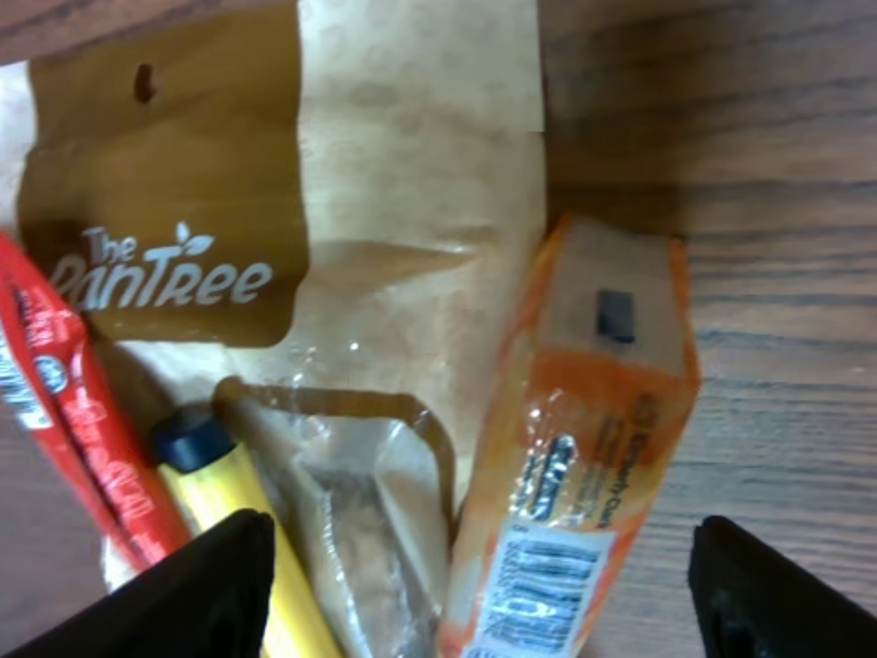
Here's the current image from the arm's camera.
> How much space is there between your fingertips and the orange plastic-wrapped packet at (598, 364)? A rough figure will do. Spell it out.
Four centimetres.
